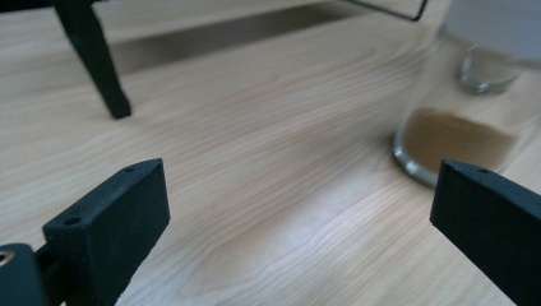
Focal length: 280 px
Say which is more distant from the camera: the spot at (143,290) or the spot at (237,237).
spot at (237,237)
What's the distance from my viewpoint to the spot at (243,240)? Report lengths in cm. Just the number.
19
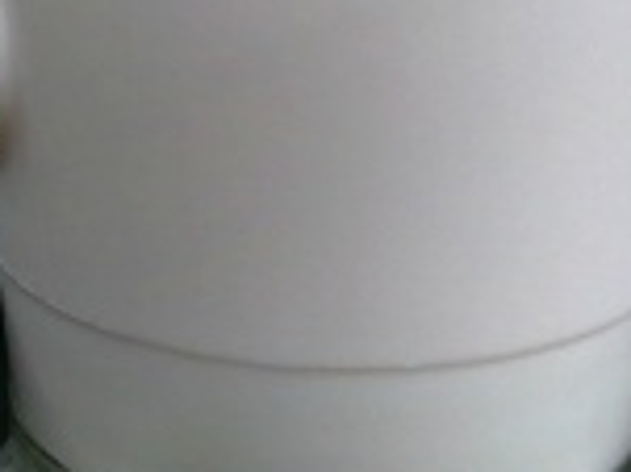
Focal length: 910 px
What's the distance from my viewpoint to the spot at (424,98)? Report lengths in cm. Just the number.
6
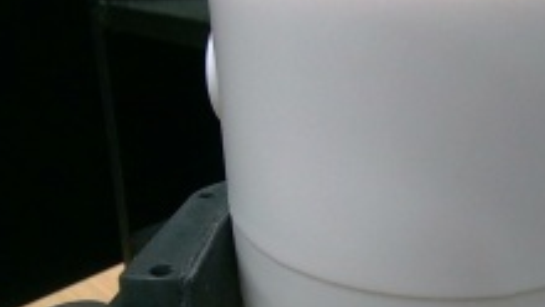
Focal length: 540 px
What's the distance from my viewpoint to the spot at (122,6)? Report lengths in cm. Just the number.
33
